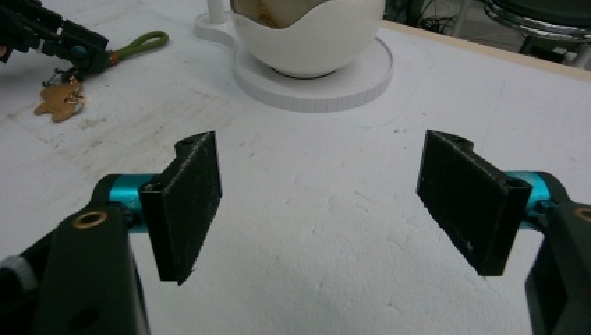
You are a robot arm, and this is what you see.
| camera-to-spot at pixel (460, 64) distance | 329 millimetres |
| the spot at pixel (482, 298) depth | 161 millimetres |
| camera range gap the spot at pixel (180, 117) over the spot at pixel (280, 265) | 92 millimetres |
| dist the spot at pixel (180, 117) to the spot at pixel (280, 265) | 164 millimetres |
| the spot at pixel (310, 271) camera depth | 171 millimetres |
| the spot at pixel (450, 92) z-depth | 293 millimetres |
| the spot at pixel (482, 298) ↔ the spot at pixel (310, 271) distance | 93 millimetres |
